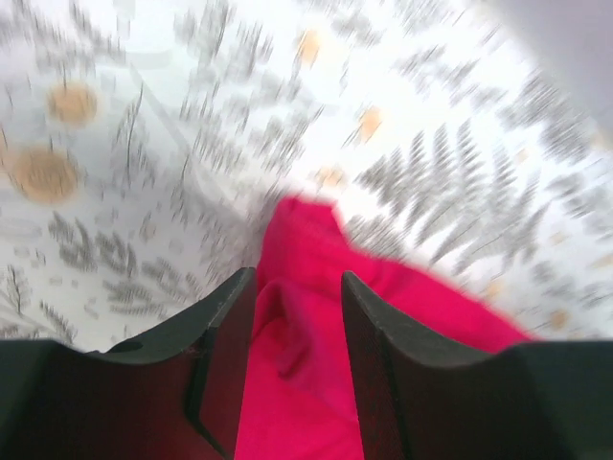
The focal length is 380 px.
In this image, the depth of the point at (307, 379) is roughly 19.0 cm.
The direct distance between the point at (594, 48) and the point at (236, 64) works out to 25.3 cm.
Of the point at (344, 151) and the point at (147, 353), the more distant from the viewpoint is the point at (344, 151).
Straight-line distance, the point at (147, 353) to the point at (182, 89): 17.2 cm.
The picture puts the point at (182, 89) at a depth of 20.3 cm.
The camera depth at the point at (594, 48) is 26.4 cm.
By my estimate, the point at (443, 47) is 24.6 cm from the camera.
The distance from the camera to the point at (236, 64) is 21.0 cm.
